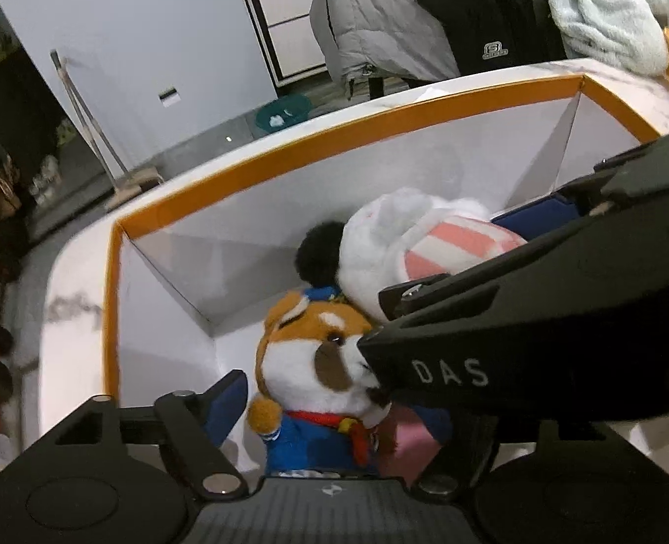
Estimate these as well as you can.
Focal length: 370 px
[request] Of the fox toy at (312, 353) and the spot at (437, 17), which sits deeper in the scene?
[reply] the spot at (437, 17)
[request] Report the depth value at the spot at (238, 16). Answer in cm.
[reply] 131.4 centimetres
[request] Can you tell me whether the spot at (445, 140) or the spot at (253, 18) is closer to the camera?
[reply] the spot at (445, 140)
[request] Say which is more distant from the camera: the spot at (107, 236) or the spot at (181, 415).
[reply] the spot at (107, 236)
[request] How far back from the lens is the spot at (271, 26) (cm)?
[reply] 144.0 centimetres
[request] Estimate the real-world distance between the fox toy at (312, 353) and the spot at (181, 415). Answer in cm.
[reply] 6.2 centimetres
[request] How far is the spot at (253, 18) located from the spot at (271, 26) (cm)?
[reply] 10.2 centimetres
